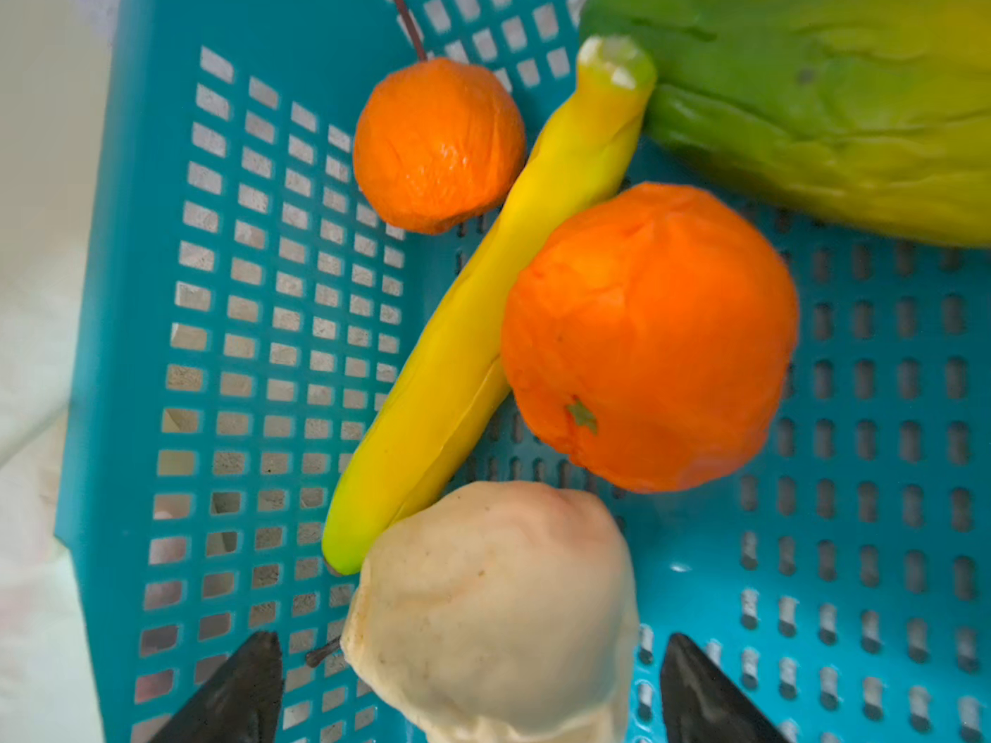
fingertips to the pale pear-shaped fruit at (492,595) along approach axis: 0.5 inches
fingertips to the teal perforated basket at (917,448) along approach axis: 1.6 inches
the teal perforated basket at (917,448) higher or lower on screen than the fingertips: higher
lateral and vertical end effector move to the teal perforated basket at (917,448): 4.6 inches to the right, then 0.7 inches up
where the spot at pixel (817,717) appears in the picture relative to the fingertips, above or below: below
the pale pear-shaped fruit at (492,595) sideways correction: 0.2 inches to the right
